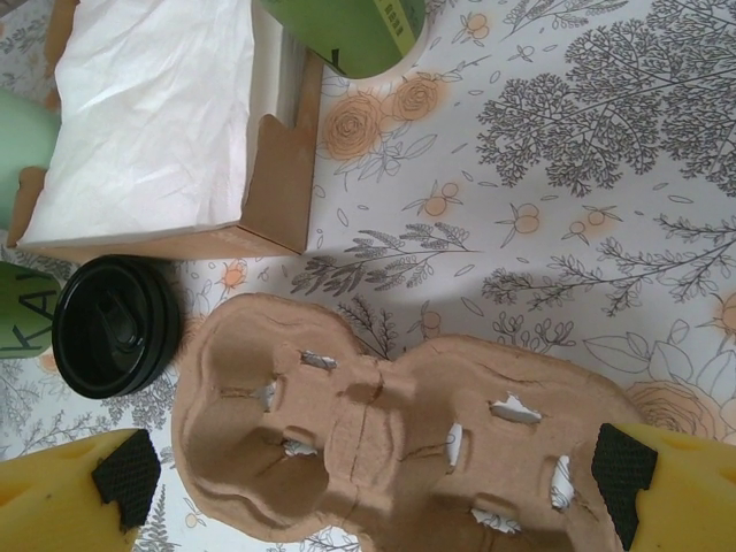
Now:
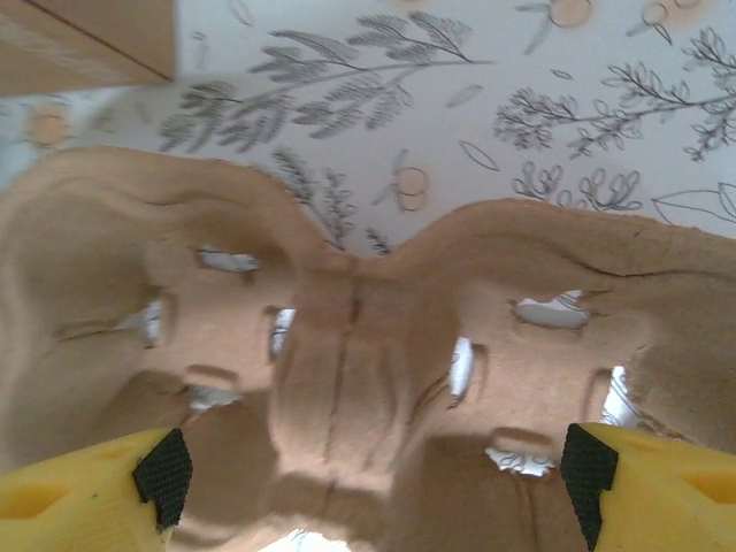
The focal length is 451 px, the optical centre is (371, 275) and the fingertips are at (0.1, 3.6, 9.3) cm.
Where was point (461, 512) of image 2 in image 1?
[440, 541]
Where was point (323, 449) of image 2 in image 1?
[350, 470]
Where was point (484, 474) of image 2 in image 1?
[465, 523]
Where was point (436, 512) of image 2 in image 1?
[423, 538]
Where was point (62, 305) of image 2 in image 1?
[226, 376]
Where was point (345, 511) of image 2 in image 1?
[361, 517]
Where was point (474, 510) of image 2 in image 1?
[449, 541]
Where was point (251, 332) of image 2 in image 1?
[327, 408]
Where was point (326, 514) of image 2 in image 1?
[349, 517]
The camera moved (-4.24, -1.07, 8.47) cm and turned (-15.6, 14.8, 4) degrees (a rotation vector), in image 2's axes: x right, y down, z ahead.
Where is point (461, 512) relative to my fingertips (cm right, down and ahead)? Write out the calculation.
Same point in image 1: (440, 541)
Lens distortion: small
Without the rotation = (440, 541) rotated by (15.6, -14.8, -4) degrees = (333, 392)
Parallax in x = 333 - 461 = -128 px
Pixels from centre = 333 - 371 = -38 px
Depth = (focal length * move right - pixels from centre * move ahead) / parallax = (451 * (-4.24) - (-38) * 8.47) / (-128) = (-1912.24 - (-321.86)) / (-128) = -1590.38 / (-128) = 12.4 cm
Right of the camera = (x - centre x) * depth / focal length = (461 - 371) * 12.4 / 451 = 2.5 cm
Down from the camera = (y - centre y) * depth / focal length = (512 - 275) * 12.4 / 451 = 6.5 cm
From the fingertips = (right, down, depth) - fingertips = (2.5, 6.5, 12.4) - (0.1, 3.6, 9.3) = (2.4, 2.9, 3.1) cm
Between the fingers? no
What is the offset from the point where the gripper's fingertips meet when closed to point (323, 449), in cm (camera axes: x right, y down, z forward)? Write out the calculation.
Same point in image 1: (350, 470)
Lens distortion: small
Without the rotation = (350, 470) rotated by (15.6, -14.8, -4) degrees = (244, 346)
Parallax in y = 346 - 449 = -103 px
Pixels from centre = 346 - 275 = 71 px
Depth = (focal length * move down - pixels from centre * move ahead) / parallax = (451 * (-1.07) - 71 * 8.47) / (-103) = (-482.57 - 601.37) / (-103) = -1083.94 / (-103) = 10.5 cm
Right of the camera = (x - centre x) * depth / focal length = (323 - 371) * 10.5 / 451 = -1.1 cm
Down from the camera = (y - centre y) * depth / focal length = (449 - 275) * 10.5 / 451 = 4.1 cm
From the fingertips = (right, down, depth) - fingertips = (-1.1, 4.1, 10.5) - (0.1, 3.6, 9.3) = (-1.2, 0.5, 1.2) cm
Between the fingers? maybe
